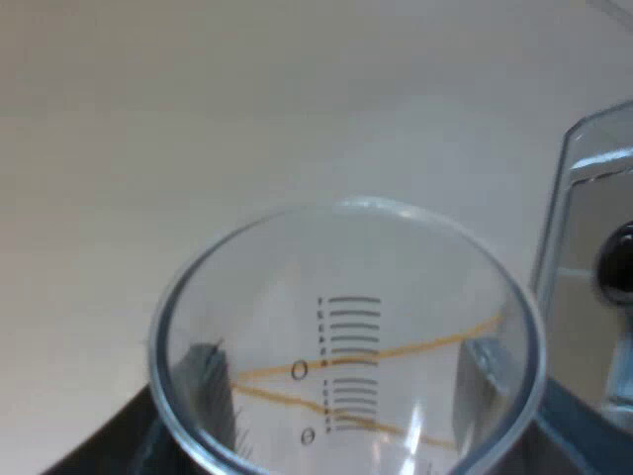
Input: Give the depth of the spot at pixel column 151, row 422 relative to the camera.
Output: approx. 8.6 centimetres
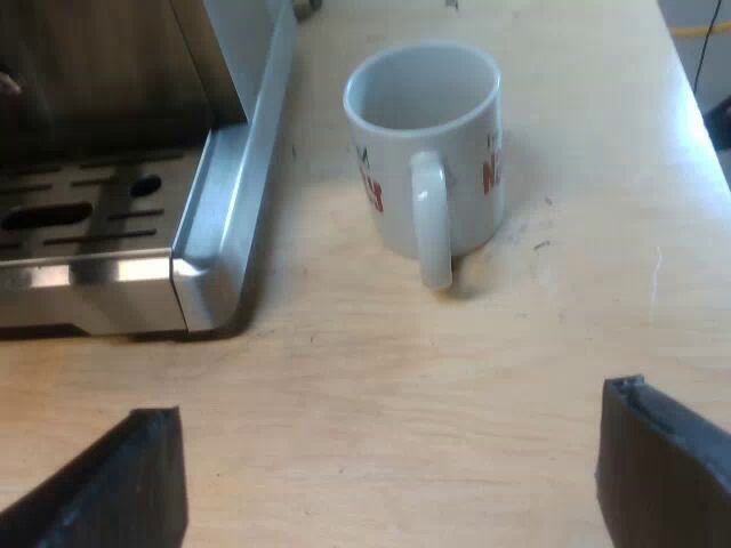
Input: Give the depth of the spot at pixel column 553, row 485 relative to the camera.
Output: approx. 30.7 centimetres
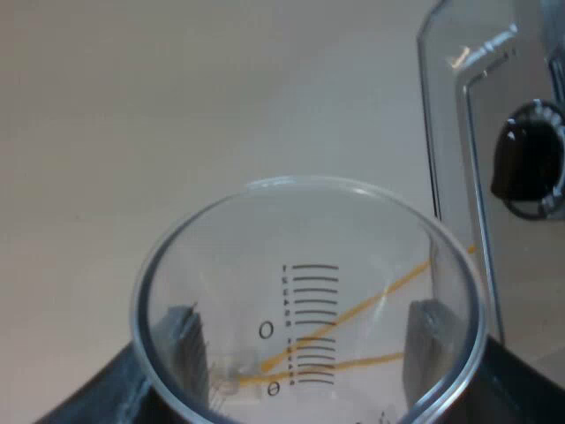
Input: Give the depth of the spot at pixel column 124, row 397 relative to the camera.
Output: approx. 8.0 centimetres
